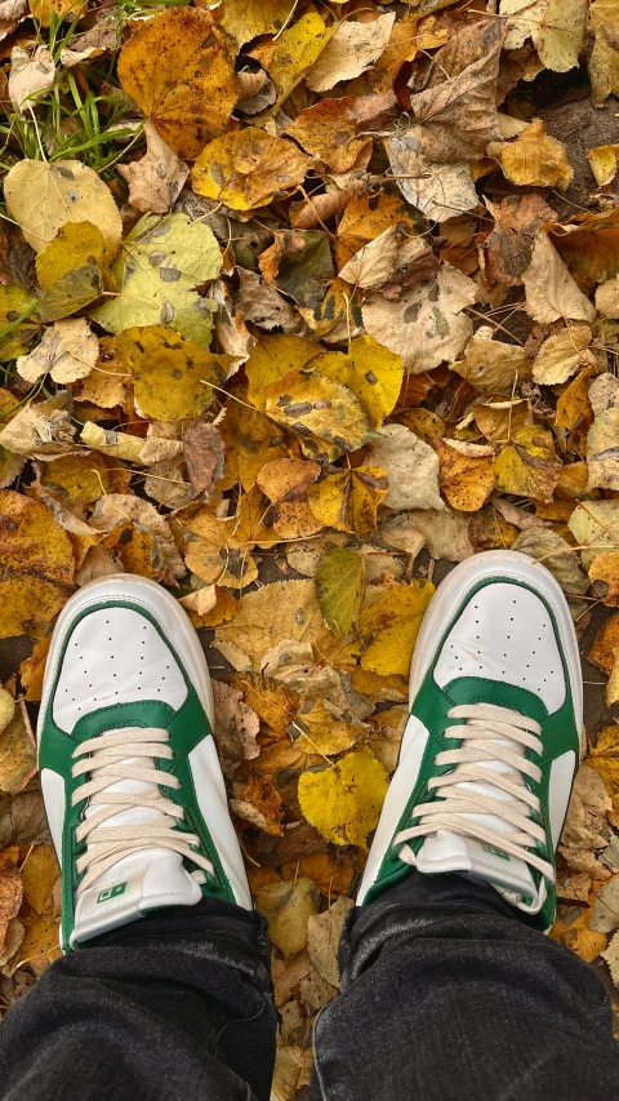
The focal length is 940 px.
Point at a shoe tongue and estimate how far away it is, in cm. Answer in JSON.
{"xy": [133, 871], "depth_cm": 59.0}
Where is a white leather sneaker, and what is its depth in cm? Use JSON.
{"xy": [486, 737], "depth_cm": 63.4}
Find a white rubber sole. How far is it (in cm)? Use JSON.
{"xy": [458, 596], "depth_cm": 64.0}
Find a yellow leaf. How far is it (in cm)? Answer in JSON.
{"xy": [181, 78], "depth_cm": 59.7}
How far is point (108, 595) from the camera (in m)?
0.633
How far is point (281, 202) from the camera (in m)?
0.626
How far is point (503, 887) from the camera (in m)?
0.580
